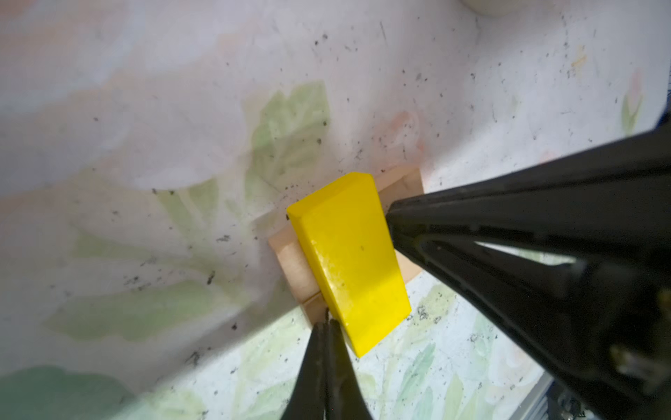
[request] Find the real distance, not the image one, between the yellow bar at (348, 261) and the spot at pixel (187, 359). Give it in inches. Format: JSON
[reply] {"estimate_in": 2.9}
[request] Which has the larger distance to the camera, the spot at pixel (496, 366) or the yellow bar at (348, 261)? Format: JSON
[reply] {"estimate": "spot at pixel (496, 366)"}
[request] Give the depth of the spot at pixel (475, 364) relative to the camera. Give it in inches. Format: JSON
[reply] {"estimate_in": 7.4}
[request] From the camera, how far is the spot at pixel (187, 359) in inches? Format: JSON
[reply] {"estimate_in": 3.6}
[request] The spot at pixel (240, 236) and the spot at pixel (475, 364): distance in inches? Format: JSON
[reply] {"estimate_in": 8.3}
